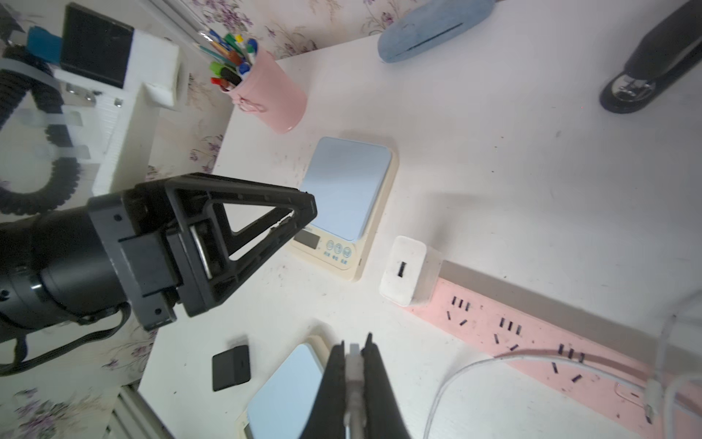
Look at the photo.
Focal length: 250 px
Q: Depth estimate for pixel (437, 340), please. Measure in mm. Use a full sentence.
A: From where the picture was taken, pixel (437, 340) is about 264 mm away.
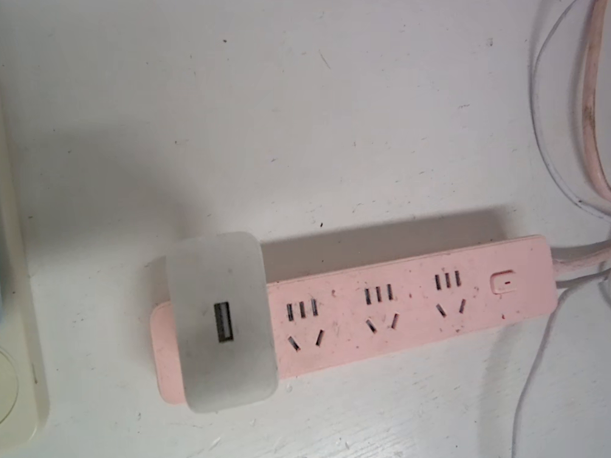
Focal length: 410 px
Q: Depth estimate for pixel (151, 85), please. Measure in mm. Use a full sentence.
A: From where the picture was taken, pixel (151, 85) is about 214 mm away.
